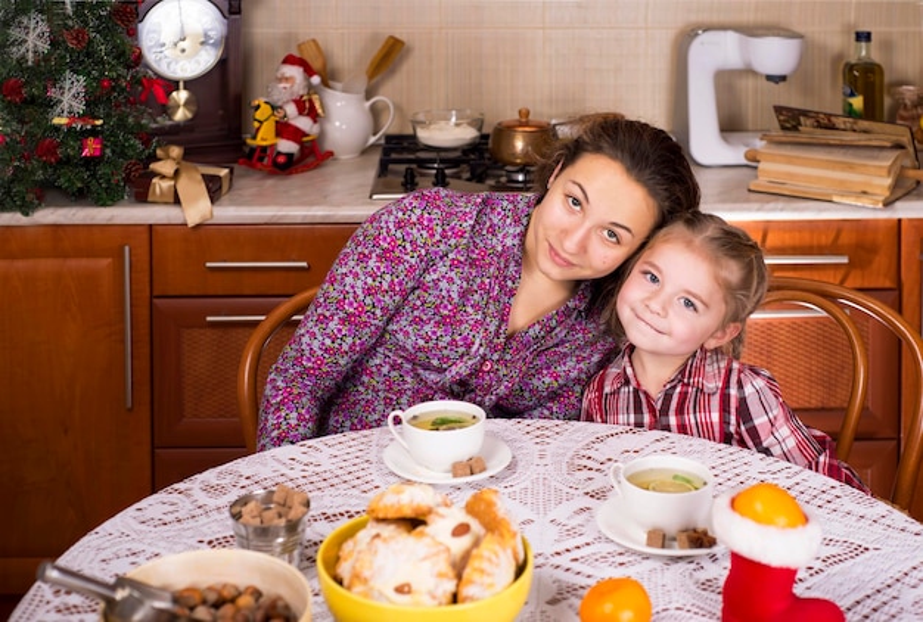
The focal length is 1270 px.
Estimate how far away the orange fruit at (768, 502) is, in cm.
108.9
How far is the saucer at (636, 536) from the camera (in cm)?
133.0
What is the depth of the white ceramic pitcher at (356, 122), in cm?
306.6
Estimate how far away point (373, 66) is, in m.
3.090
